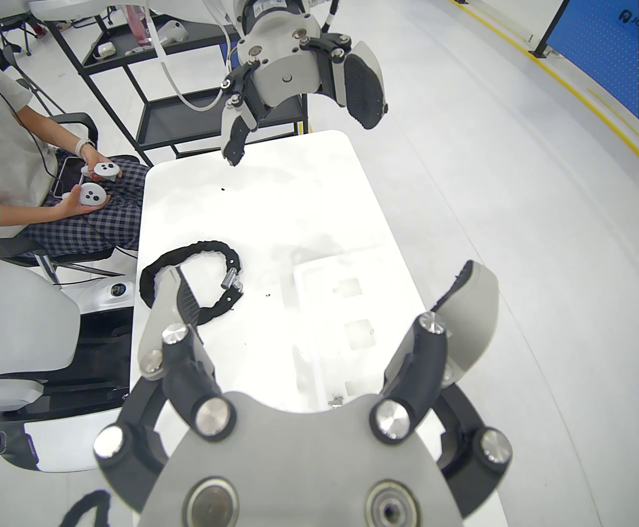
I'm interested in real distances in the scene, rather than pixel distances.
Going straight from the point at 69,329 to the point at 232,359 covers 332 millimetres.
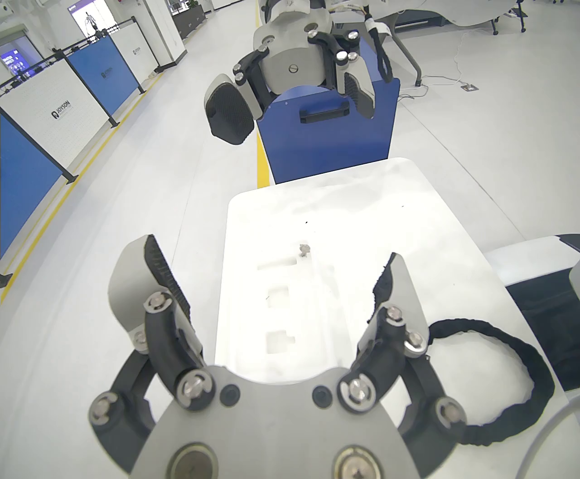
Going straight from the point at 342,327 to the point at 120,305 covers 420 millimetres.
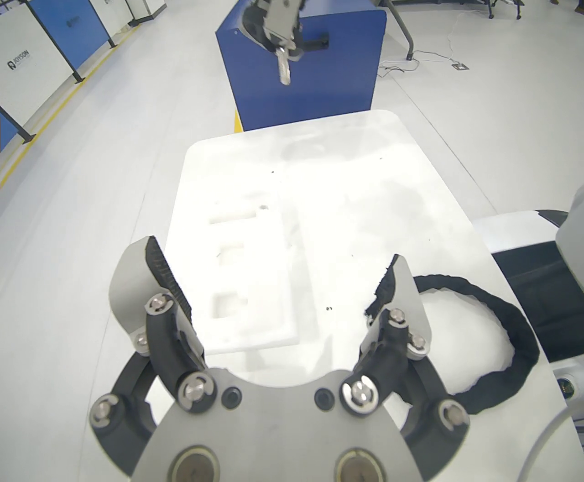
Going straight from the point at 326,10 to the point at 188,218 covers 584 millimetres.
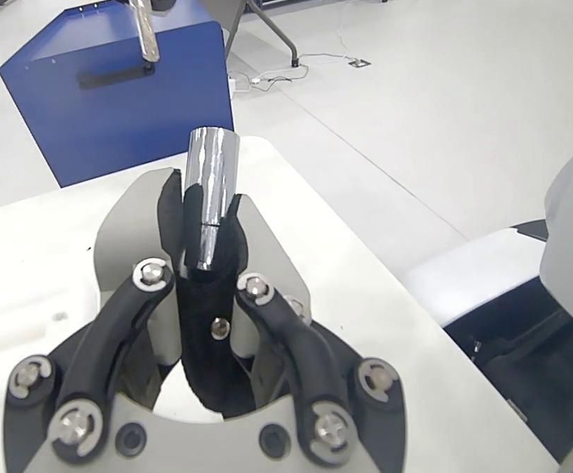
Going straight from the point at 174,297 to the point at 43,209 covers 598 millimetres.
